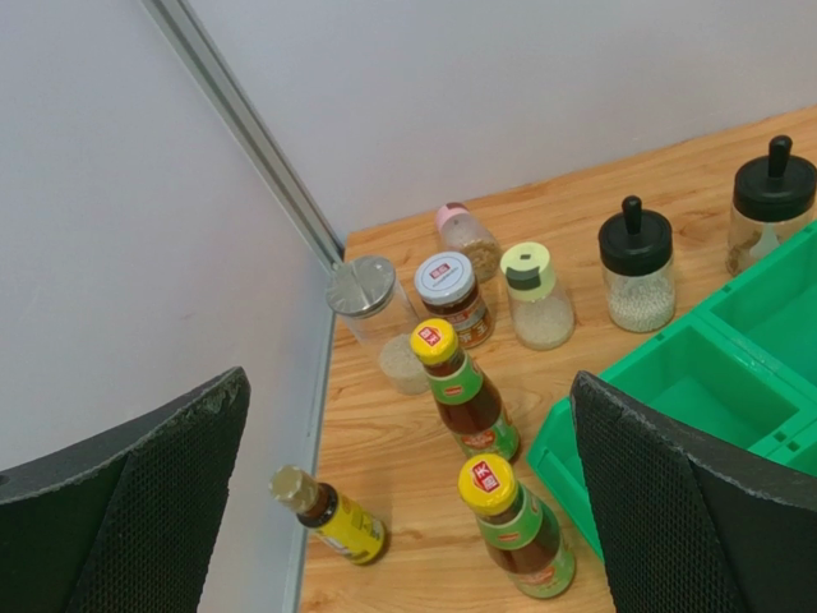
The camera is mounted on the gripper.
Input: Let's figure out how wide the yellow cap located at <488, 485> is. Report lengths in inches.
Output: 1.2 in
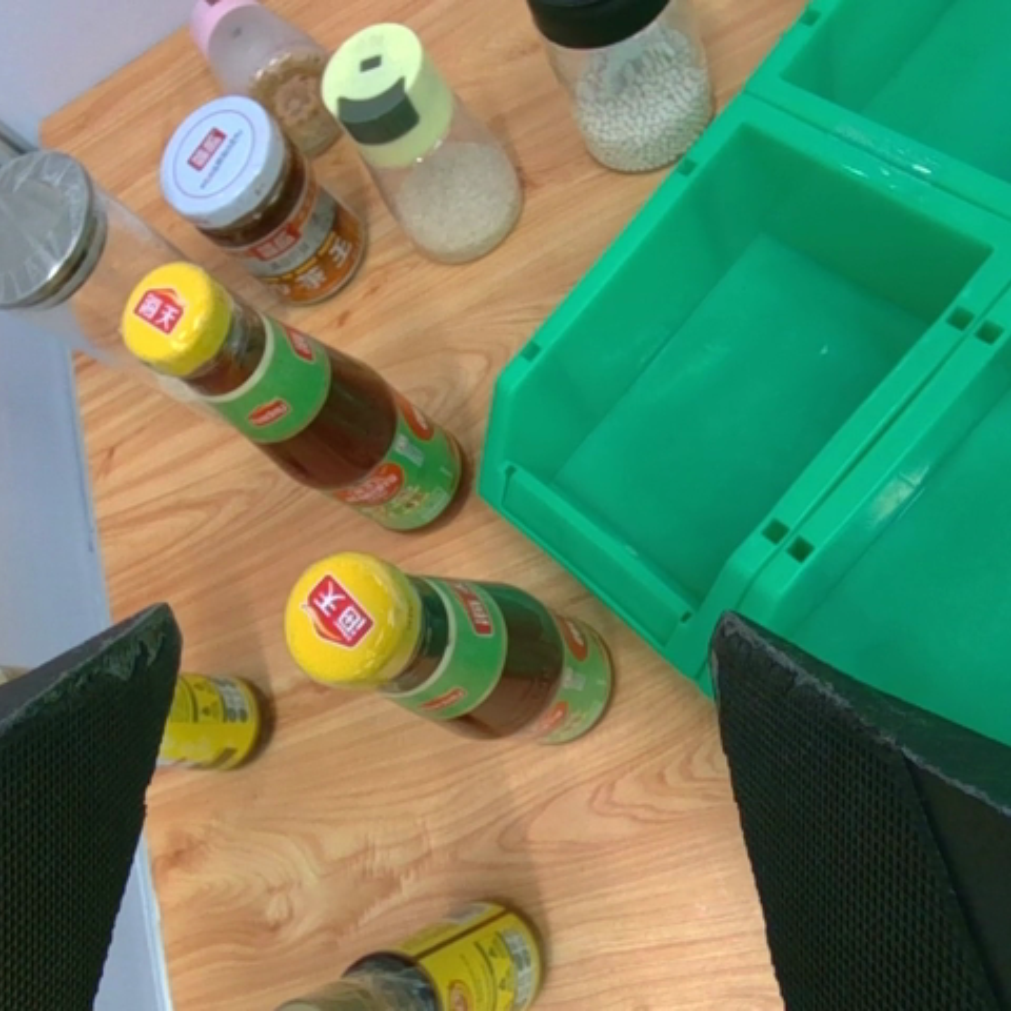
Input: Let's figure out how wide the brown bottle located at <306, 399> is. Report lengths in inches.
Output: 1.6 in
